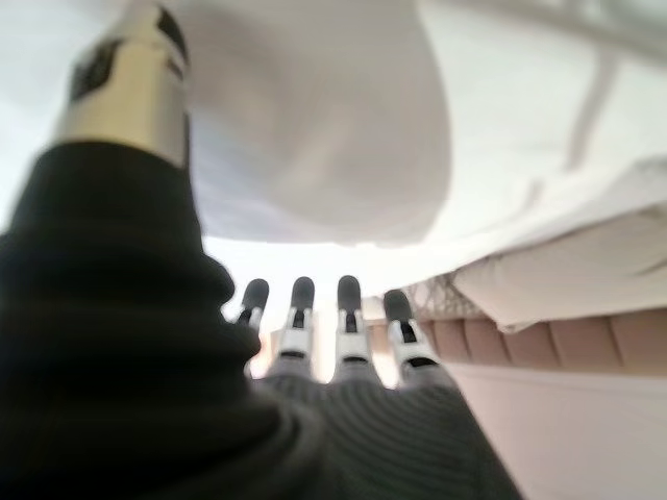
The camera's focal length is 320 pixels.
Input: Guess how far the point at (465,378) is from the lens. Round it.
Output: 1.6 m.
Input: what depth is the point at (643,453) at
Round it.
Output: The point at (643,453) sits about 1.0 m away.
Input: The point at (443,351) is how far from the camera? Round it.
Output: Looks like 1.6 m.
